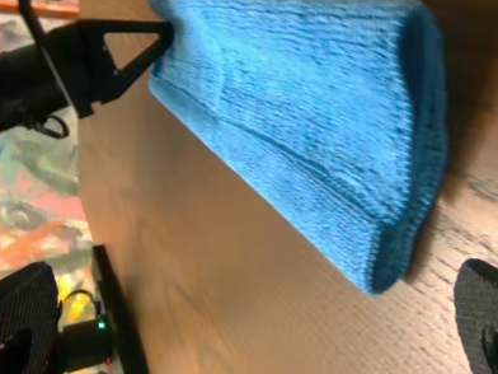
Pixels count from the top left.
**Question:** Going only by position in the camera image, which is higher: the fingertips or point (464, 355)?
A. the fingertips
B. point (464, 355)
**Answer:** A

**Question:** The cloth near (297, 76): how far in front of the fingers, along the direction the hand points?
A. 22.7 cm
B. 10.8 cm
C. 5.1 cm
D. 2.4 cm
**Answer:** B

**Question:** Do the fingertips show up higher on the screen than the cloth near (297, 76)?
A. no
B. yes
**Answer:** A

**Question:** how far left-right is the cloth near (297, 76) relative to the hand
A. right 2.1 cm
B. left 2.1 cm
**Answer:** A

